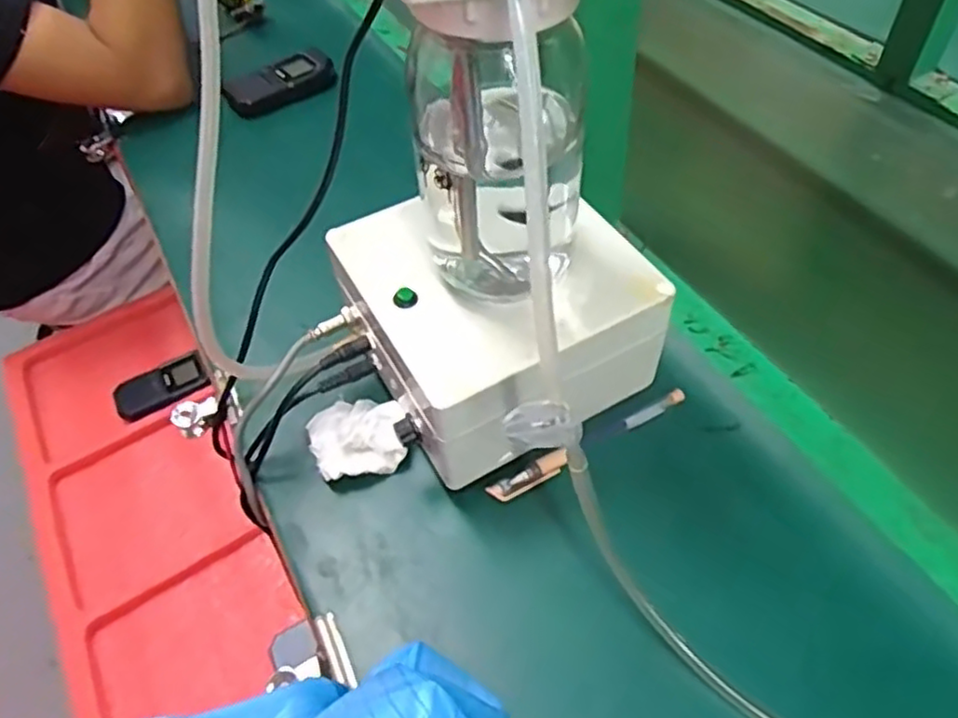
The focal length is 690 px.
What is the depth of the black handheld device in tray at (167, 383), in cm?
79.6
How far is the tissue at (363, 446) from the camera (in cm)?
45.4
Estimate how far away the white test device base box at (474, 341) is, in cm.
45.2
